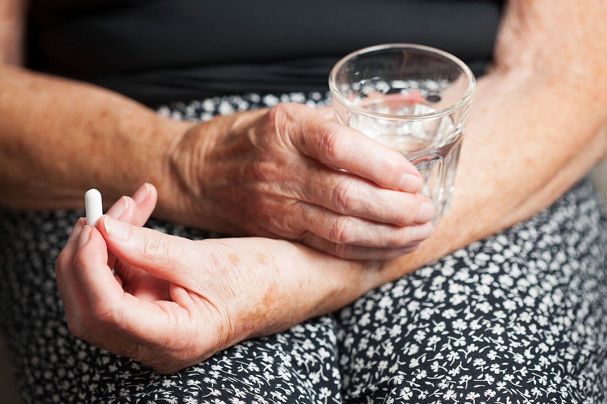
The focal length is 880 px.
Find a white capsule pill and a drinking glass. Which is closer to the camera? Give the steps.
White capsule pill: at (92, 206), depth ≈ 42.6 cm
Drinking glass: at (408, 107), depth ≈ 52.1 cm
Compare the depths: 42.6 < 52.1
Closer: white capsule pill
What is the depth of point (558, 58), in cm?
59.4
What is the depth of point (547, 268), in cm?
53.8
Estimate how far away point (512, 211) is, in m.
0.560
